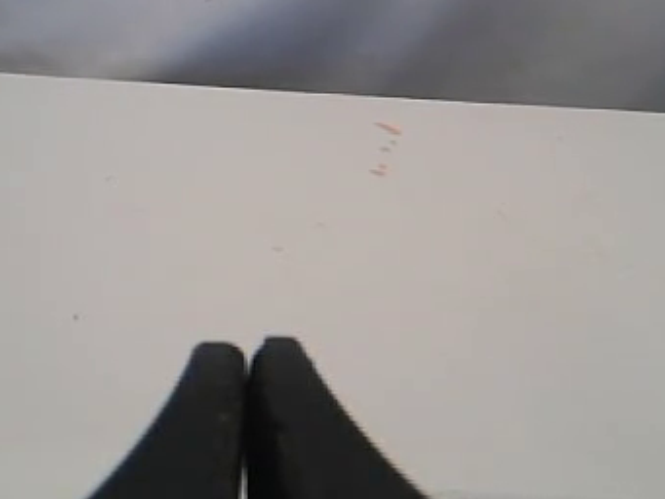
What distance is the point at (x=398, y=193) from the camera at?
A) 111.6 cm
B) 57.9 cm
C) 30.1 cm
Answer: B)
which one is more distant the point at (x=574, y=0) or the point at (x=180, y=431)
A) the point at (x=180, y=431)
B) the point at (x=574, y=0)
Answer: B)
depth check: the point at (x=593, y=86) beyond the point at (x=178, y=318)?
A) Yes
B) No
Answer: A)
How far back from the lens is the point at (x=51, y=203)?
A) 53.7 cm
B) 110.1 cm
Answer: A)
How far away from the viewer does the point at (x=533, y=279) sit?
A) 51.2 cm
B) 29.4 cm
C) 16.9 cm
Answer: A)
Length of the straight line joining the point at (x=51, y=203) and the point at (x=398, y=193)?
A) 20.4 cm
B) 12.1 cm
C) 58.6 cm
D) 34.6 cm
Answer: A)
